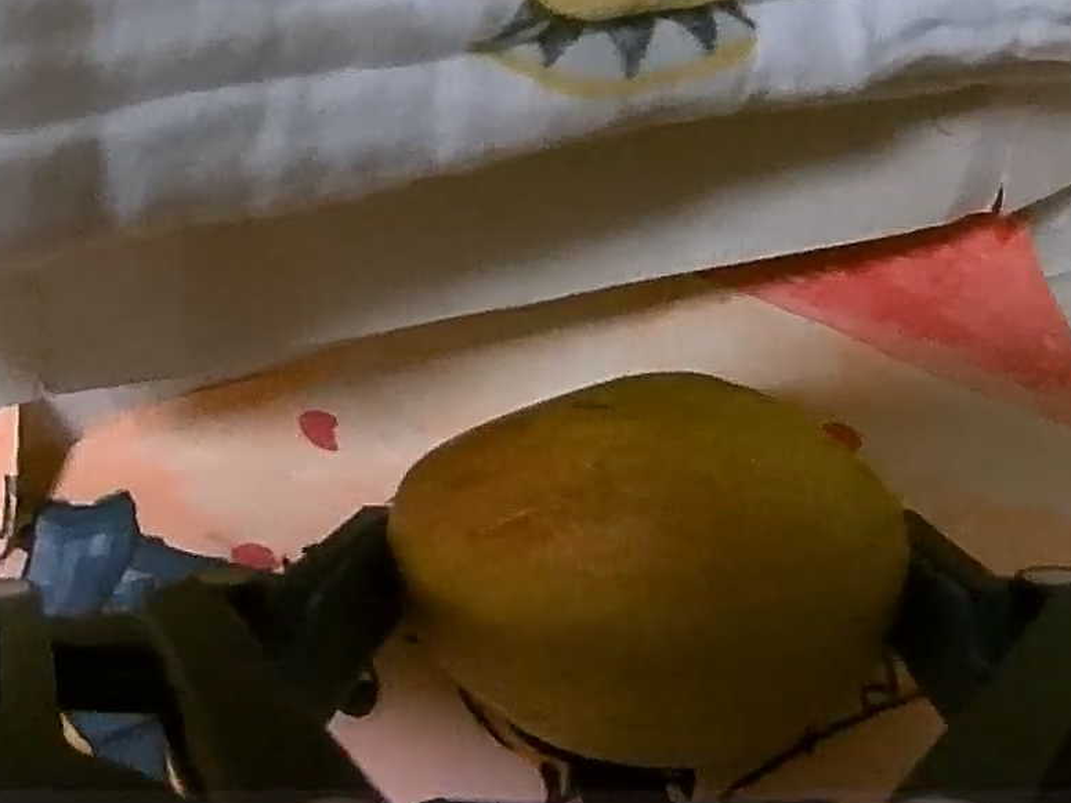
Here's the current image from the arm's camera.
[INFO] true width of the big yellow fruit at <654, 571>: 6.6 cm.
